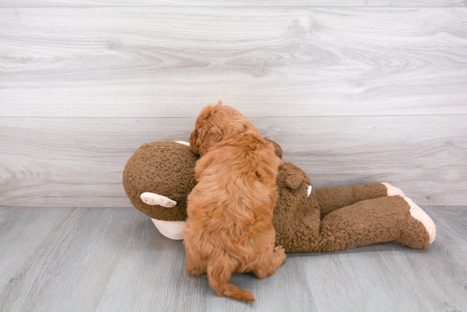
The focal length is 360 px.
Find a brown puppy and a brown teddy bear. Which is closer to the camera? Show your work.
Brown puppy: pixel (232, 202), depth ≈ 61.5 cm
Brown teddy bear: pixel (292, 209), depth ≈ 73.3 cm
Compare the depths: 61.5 < 73.3
Closer to the camera: brown puppy
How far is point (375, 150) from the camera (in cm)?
85.9
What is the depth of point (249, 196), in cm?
62.4
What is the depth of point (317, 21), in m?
0.772
